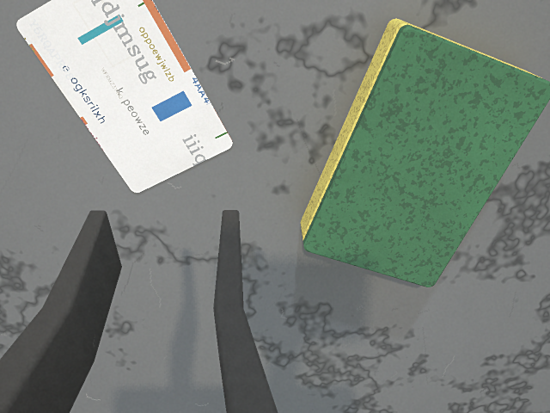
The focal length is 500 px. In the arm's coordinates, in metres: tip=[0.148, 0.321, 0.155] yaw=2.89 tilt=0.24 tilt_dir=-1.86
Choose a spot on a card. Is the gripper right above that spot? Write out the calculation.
Card: pixel (127, 85)
Going straight down, the gripper lands at: (206, 120)
Error right in the image ≈ -0.032 m
Error up in the image ≈ 0.016 m
Image right, in the arm's axes = (cos(yaw), sin(yaw)) = (cos(2.89), sin(2.89)) = (-0.969, 0.249)
Image up, in the arm's axes = (-sin(yaw), cos(yaw)) = (-0.249, -0.969)
Move = error right × image right + error up × image up = -0.032 × (-0.969, 0.249) + 0.016 × (-0.249, -0.969) = (0.027, -0.023) m
Goal = tip + move = (0.148, 0.321) + (0.027, -0.023) = (0.175, 0.298) m
Length of the move = √(0.027² + (-0.023)²) = 0.035 m
Lined up (within 0.02 m)? 0.035 ≥ 0.02, so no
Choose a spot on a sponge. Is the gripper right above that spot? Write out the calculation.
Sponge: pixel (419, 154)
Going straight down, the gripper lands at: (206, 120)
Error right in the image ≈ 0.090 m
Error up in the image ≈ -0.007 m
Image right, in the arm's axes = (cos(yaw), sin(yaw)) = (cos(2.89), sin(2.89)) = (-0.969, 0.249)
Image up, in the arm's axes = (-sin(yaw), cos(yaw)) = (-0.249, -0.969)
Move = error right × image right + error up × image up = 0.090 × (-0.969, 0.249) + (-0.007) × (-0.249, -0.969) = (-0.085, 0.029) m
Goal = tip + move = (0.148, 0.321) + (-0.085, 0.029) = (0.063, 0.350) m
Length of the move = √((-0.085)² + 0.029²) = 0.090 m
Lined up (within 0.02 m)? 0.090 ≥ 0.02, so no
